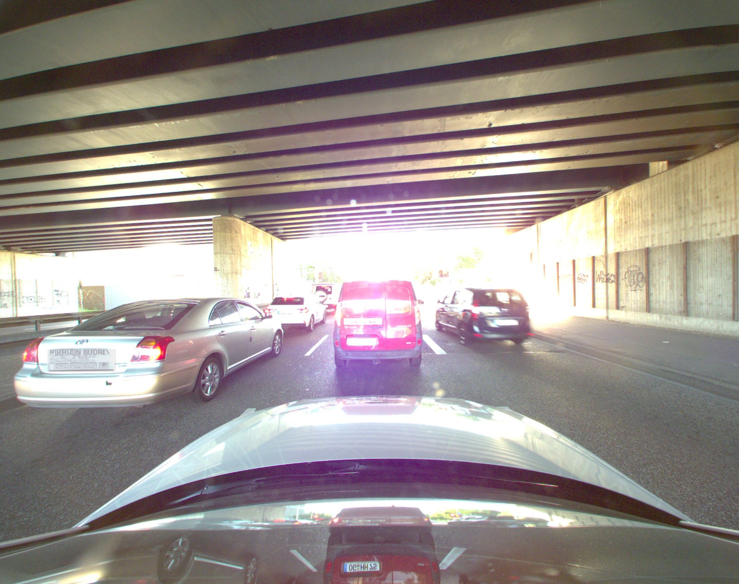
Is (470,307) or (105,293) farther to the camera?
(105,293)

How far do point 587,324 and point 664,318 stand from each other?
6.08ft

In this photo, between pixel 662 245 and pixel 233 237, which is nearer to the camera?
pixel 662 245

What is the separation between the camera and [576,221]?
11.7 metres

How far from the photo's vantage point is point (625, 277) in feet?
31.0

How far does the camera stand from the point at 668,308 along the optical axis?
8.08 metres

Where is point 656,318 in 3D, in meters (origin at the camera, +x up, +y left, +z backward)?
(-0.85, -8.61, -8.45)

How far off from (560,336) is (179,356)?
8.74 metres

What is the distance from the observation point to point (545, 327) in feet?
29.9

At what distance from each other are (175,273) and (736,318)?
253 ft

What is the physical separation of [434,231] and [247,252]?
11.5 m

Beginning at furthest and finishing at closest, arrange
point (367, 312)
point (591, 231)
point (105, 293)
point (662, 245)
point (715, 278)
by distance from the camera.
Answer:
point (105, 293)
point (591, 231)
point (662, 245)
point (715, 278)
point (367, 312)

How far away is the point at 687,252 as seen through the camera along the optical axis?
7.56 m

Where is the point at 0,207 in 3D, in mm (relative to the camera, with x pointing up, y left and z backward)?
(3278, 14939, -11027)

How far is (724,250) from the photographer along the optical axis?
266 inches

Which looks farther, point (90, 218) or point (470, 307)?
point (90, 218)

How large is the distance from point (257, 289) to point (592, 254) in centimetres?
1529

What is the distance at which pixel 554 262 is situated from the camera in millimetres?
13251

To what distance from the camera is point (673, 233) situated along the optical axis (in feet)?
26.0

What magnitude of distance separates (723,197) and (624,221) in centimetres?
276

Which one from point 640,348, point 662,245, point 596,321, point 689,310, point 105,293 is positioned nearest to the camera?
point 640,348

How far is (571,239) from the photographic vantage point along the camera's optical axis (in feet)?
39.6

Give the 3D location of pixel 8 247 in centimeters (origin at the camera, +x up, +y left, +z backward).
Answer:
(311, 2694, -2038)
